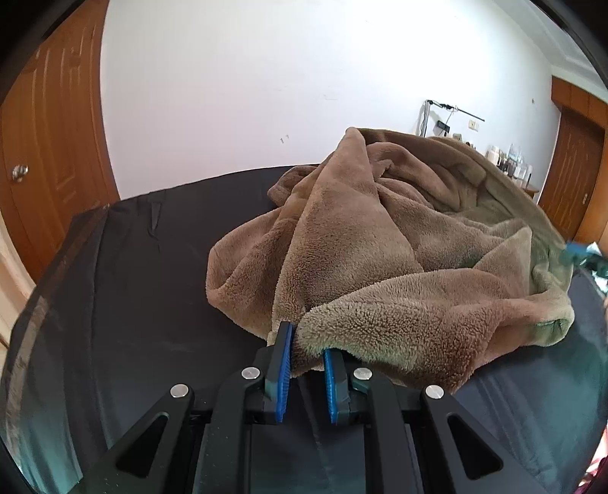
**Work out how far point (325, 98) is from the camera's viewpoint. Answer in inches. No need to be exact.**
About 45 inches

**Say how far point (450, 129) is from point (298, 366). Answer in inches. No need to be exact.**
About 84 inches

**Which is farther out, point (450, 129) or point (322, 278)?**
Point (450, 129)

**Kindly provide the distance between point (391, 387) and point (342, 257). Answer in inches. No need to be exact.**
About 3 inches

